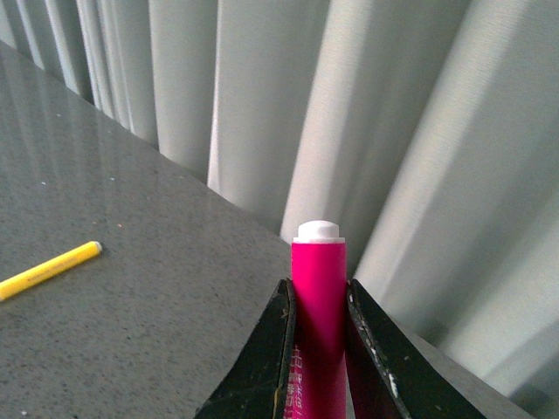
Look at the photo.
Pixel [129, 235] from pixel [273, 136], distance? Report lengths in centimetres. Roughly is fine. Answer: Straight line: 21 cm.
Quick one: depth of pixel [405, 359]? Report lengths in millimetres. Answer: The depth is 67 mm.
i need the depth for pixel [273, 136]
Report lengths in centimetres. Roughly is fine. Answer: About 43 cm.
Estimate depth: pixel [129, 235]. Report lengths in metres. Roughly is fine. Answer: Approximately 0.42 m.
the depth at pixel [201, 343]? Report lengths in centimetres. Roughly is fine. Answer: Close to 32 cm.
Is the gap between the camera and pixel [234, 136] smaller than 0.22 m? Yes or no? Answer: No
